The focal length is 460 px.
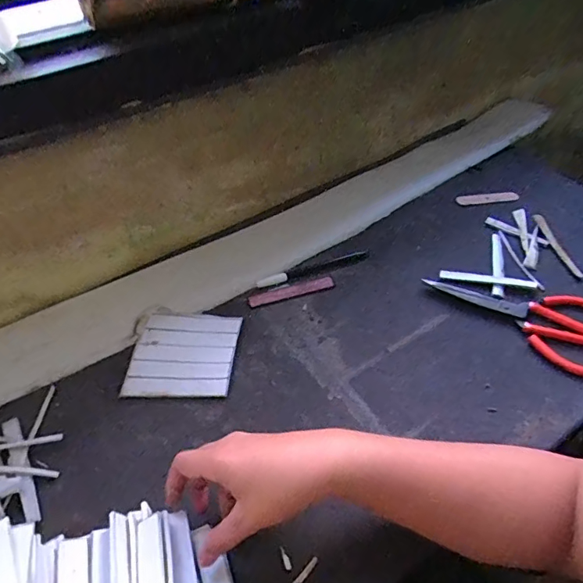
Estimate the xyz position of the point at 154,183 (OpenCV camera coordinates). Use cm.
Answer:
(-16.2, -12.8, 54.1)

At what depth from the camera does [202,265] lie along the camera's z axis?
0.599 m

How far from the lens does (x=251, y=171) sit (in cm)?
61.1

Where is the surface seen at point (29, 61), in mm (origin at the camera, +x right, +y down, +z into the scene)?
(-250, -220, 436)

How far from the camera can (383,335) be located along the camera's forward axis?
1.642 feet

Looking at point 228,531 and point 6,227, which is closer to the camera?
point 228,531

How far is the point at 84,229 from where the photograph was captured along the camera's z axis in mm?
527

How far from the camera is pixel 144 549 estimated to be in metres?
0.330

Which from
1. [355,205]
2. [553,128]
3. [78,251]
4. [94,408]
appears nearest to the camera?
[94,408]

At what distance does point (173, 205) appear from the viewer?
57.1cm

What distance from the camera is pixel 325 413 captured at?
44.3 centimetres

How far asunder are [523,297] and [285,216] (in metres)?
0.311

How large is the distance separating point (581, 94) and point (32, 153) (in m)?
0.776

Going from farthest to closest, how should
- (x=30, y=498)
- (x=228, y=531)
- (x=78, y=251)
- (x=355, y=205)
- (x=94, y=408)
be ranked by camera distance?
(x=355, y=205)
(x=78, y=251)
(x=94, y=408)
(x=30, y=498)
(x=228, y=531)

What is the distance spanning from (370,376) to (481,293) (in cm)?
17.0

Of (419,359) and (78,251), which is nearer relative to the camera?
(419,359)

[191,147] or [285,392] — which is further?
[191,147]

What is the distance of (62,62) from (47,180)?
11.6 cm

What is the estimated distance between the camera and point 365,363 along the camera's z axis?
0.479m

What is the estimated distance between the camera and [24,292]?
0.527 metres

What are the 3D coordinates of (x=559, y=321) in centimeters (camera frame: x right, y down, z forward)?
(28.5, 3.2, 48.5)

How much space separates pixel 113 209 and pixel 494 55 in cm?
58.5

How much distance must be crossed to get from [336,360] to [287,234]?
0.210m
